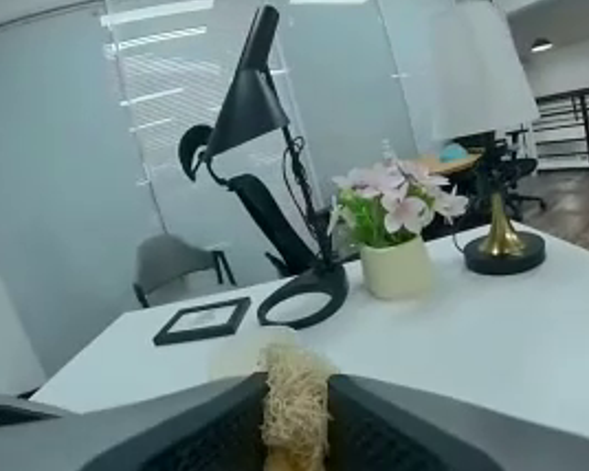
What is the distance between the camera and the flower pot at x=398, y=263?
46.8 cm
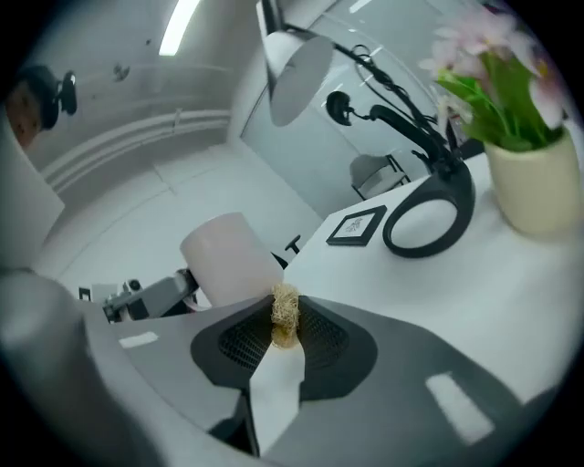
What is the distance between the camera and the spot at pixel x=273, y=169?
217.8 cm
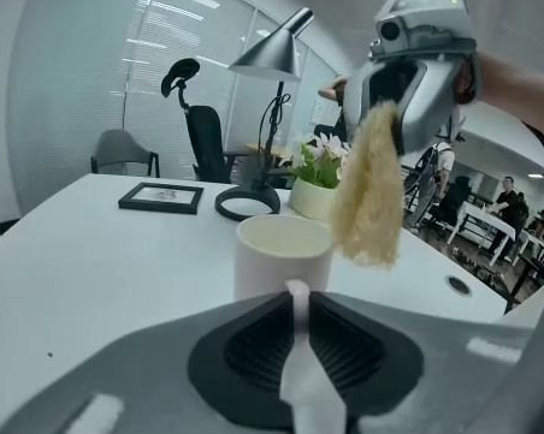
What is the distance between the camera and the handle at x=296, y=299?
10.8 cm
